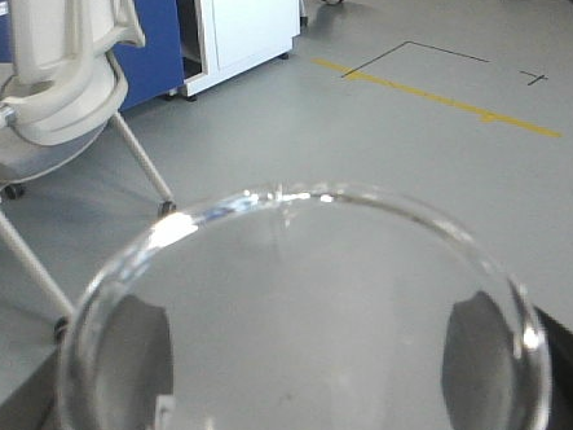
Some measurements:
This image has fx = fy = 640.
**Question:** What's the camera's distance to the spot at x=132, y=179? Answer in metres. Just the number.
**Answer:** 2.08

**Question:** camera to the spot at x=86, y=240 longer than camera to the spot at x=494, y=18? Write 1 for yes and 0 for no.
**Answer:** 0

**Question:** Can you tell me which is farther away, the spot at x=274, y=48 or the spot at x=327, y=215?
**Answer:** spot at x=274, y=48

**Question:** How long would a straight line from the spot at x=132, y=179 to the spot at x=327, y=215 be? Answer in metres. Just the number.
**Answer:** 2.04

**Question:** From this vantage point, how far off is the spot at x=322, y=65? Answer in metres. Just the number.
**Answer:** 2.82

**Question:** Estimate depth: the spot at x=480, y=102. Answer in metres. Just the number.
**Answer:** 2.48

